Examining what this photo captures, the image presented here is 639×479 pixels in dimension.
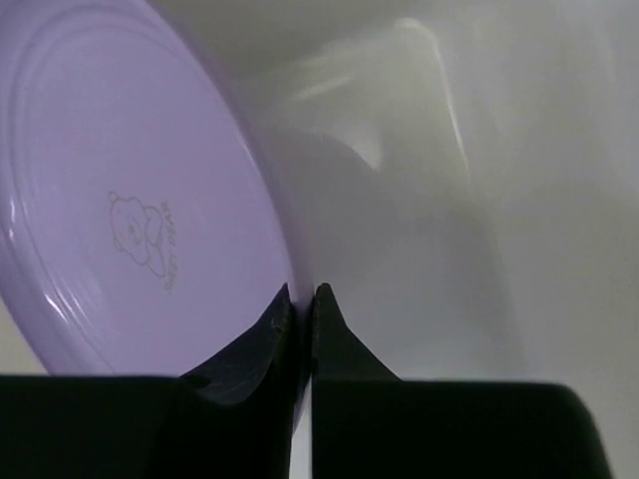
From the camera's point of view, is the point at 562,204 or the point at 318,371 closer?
the point at 318,371

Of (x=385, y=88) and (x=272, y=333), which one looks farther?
(x=385, y=88)

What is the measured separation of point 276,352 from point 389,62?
170mm

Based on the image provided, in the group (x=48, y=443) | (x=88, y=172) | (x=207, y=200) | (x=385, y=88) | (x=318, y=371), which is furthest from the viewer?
(x=385, y=88)

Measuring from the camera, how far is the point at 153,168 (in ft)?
0.565

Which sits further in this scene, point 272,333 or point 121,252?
point 121,252

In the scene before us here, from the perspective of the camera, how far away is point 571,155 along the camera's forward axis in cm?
19.9

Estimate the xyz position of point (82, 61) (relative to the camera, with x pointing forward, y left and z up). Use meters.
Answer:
(0.173, 0.086, 0.065)

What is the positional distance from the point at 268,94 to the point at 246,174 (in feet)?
0.339

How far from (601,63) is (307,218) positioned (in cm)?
14.4

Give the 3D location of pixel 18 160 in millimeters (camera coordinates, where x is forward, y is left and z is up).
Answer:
(212, 133, 35)

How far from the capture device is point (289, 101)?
234 millimetres

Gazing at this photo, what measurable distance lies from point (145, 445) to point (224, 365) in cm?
5.3

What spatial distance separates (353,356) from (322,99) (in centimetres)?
16.7

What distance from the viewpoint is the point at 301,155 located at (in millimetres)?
233

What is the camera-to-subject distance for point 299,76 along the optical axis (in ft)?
0.763

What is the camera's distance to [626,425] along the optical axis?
193 mm

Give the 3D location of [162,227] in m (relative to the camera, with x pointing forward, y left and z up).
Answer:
(0.179, 0.058, 0.005)

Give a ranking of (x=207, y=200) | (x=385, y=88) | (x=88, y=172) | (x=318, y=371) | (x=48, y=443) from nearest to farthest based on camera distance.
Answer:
(x=48, y=443) < (x=318, y=371) < (x=207, y=200) < (x=88, y=172) < (x=385, y=88)

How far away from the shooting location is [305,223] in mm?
233

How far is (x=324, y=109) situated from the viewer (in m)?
0.229

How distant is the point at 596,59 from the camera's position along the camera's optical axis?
0.643 feet

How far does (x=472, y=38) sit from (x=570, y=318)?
0.425 feet
